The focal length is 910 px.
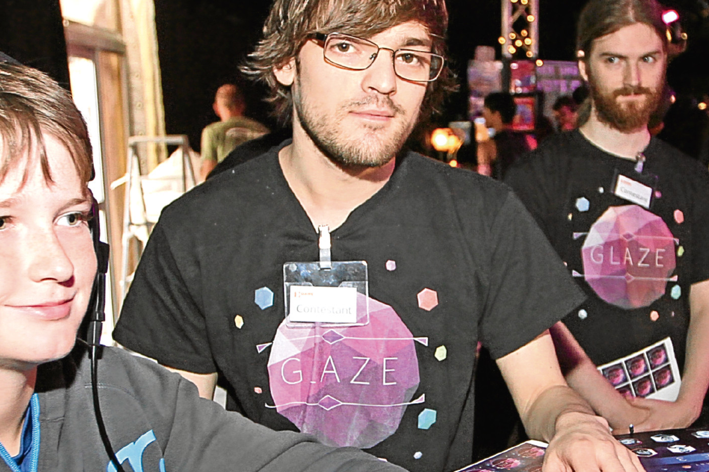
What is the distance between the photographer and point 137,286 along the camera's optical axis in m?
1.72

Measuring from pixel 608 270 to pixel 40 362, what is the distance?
68.1 inches

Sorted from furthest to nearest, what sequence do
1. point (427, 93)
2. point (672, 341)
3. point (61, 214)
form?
point (672, 341), point (427, 93), point (61, 214)

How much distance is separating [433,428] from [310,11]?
77 centimetres

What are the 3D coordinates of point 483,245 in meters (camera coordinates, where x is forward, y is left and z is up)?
(1.66, -0.24, -0.02)

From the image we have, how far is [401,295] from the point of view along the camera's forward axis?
160 cm

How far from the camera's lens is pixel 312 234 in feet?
5.37

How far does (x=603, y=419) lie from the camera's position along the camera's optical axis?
1.31m

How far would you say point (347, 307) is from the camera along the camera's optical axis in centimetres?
159

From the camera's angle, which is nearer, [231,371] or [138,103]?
[231,371]

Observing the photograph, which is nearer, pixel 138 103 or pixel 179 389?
pixel 179 389

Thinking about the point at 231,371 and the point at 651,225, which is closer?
the point at 231,371

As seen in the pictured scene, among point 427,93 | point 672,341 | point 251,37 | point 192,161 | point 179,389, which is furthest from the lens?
point 251,37

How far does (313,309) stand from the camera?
1596 mm

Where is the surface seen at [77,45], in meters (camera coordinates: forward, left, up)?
(6.85, 1.90, 1.30)

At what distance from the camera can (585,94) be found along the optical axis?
322cm

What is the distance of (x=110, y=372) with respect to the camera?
117cm

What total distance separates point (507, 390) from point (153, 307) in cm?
118

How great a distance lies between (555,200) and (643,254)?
0.93 feet

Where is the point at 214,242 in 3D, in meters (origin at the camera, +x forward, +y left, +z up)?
(1.67, 0.24, -0.02)

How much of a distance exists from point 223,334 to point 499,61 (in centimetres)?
715

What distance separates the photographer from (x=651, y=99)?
2.46m

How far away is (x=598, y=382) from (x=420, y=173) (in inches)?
25.6
